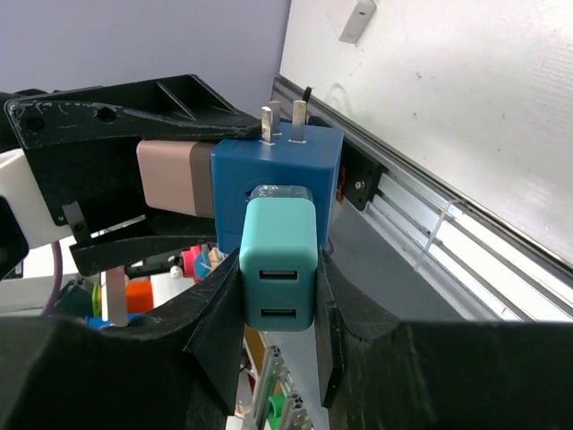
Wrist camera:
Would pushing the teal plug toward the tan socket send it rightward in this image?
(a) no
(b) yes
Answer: (a) no
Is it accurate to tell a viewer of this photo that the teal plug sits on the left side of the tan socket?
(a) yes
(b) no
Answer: (b) no
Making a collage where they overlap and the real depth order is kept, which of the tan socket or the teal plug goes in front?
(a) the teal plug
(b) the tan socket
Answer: (a) the teal plug
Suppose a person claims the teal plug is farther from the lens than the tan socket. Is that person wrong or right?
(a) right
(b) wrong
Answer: (b) wrong
